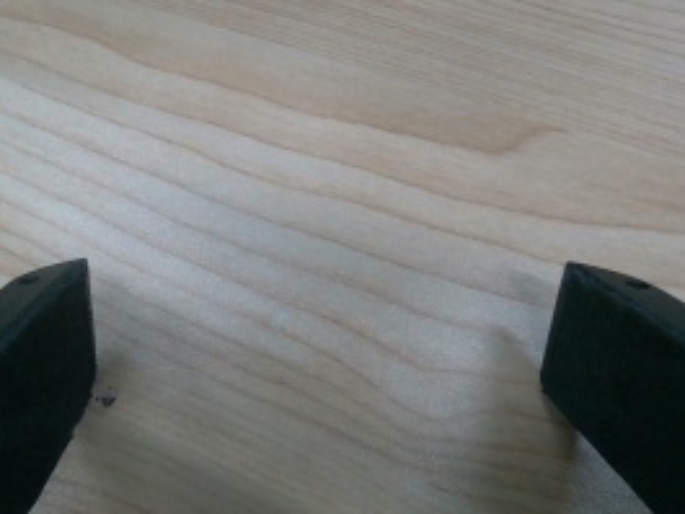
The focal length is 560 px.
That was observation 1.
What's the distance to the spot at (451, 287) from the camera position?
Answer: 11.3 centimetres.
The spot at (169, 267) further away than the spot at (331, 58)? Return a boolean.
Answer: False
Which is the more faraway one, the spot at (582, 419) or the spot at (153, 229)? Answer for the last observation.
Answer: The spot at (153, 229).
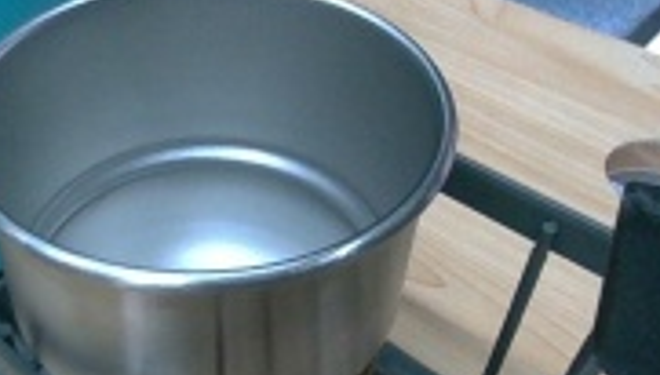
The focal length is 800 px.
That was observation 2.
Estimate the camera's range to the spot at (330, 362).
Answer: 12.2 centimetres.
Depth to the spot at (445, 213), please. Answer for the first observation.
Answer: 12.1 centimetres.
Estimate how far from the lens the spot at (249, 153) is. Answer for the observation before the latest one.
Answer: 12.3 centimetres.
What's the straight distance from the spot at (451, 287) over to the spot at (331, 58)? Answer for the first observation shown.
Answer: 6.6 centimetres.
